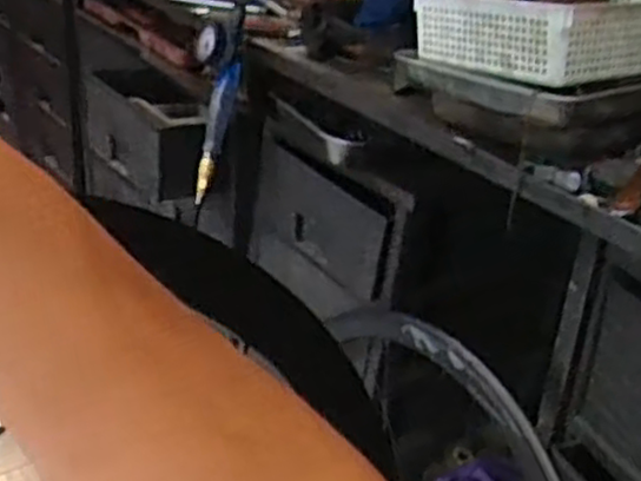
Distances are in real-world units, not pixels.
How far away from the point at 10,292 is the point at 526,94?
746 mm

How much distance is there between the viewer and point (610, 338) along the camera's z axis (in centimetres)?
85.8

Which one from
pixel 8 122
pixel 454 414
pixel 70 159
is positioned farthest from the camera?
pixel 8 122

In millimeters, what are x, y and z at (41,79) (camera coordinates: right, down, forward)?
(-658, -380, 2055)

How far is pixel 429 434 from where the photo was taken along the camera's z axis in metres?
1.413

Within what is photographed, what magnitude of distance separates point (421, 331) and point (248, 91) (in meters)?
0.492

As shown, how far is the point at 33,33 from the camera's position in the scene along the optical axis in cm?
207.2

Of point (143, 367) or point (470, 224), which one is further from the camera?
point (470, 224)

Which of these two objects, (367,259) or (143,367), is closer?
(143,367)

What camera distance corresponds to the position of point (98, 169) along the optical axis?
1.925 m

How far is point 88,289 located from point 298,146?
1.054m

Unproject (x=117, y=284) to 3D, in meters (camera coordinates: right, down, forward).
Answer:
(-0.053, 0.011, 0.224)

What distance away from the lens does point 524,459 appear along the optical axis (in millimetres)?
939

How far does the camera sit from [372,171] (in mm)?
1132

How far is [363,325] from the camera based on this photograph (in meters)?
1.177

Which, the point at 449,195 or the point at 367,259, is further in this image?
the point at 367,259

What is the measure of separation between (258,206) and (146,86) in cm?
29.7

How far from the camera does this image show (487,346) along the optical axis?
1.035 meters

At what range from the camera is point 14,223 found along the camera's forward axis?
20.5 centimetres

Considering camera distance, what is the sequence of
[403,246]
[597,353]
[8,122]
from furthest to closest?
1. [8,122]
2. [403,246]
3. [597,353]

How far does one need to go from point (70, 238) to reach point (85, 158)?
5.882ft

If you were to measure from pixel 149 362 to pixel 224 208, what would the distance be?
119.1 centimetres

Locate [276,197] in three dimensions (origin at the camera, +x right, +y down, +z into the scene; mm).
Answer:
(-69, -67, 1338)
